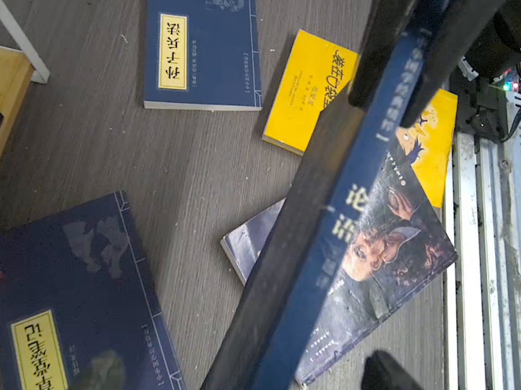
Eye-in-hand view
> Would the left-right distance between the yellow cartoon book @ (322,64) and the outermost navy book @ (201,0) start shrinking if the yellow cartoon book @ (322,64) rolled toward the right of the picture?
No.
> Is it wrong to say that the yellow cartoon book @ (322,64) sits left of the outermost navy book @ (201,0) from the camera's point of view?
Yes.
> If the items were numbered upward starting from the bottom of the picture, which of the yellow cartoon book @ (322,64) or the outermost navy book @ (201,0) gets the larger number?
The outermost navy book.
